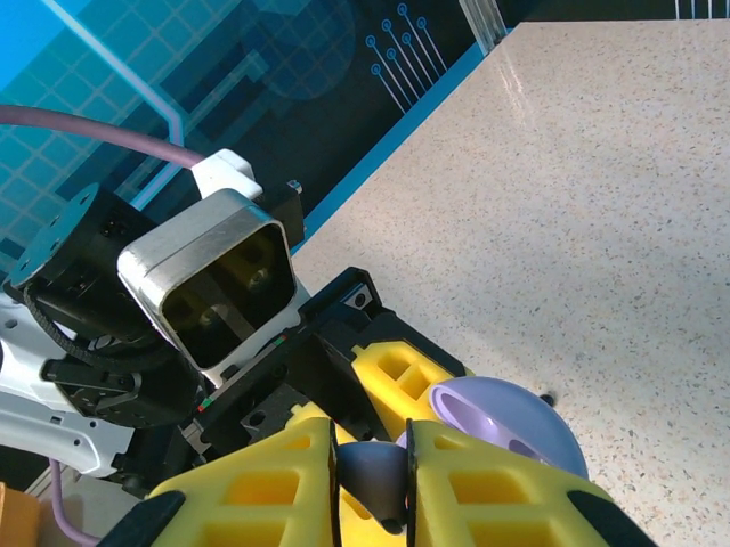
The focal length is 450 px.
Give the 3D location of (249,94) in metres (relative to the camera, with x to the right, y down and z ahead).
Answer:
(-0.176, -0.276, 0.666)

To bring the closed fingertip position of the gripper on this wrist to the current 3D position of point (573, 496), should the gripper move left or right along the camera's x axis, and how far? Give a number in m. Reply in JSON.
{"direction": "right", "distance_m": 0.027}

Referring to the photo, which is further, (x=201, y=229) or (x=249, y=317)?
(x=249, y=317)

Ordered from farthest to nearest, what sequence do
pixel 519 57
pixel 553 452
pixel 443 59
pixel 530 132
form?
1. pixel 443 59
2. pixel 519 57
3. pixel 530 132
4. pixel 553 452

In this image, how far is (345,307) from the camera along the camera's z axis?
0.177 m

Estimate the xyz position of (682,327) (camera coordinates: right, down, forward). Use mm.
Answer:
(251, 39, 351)

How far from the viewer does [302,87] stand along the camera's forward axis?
2.295ft

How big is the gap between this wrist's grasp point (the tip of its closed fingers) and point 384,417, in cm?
7.0

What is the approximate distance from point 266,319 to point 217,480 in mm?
87

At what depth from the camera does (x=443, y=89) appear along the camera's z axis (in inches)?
30.55

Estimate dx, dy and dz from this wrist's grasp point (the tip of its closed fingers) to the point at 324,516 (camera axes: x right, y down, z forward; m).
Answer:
(-0.007, -0.003, -0.034)

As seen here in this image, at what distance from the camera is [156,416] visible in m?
0.263

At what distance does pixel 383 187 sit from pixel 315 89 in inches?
7.65

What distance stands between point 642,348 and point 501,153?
0.321 m

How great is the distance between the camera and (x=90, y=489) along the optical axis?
0.679 metres

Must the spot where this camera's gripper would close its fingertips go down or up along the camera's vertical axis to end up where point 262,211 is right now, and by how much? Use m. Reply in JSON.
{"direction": "up", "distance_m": 0.054}

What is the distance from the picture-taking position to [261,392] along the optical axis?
0.161 meters

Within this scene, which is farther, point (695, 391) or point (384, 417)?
point (695, 391)

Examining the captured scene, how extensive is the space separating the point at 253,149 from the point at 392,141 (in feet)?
0.774

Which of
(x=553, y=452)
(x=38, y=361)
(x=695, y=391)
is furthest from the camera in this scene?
(x=695, y=391)

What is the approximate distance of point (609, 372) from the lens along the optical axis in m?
0.363

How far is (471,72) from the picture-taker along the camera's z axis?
74.7cm

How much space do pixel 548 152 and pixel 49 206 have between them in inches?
26.00

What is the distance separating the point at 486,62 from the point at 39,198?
0.701 m

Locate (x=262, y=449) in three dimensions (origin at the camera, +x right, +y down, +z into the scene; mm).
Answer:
(-18, 29, 76)

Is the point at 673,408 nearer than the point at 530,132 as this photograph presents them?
Yes

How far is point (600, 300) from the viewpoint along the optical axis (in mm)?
402
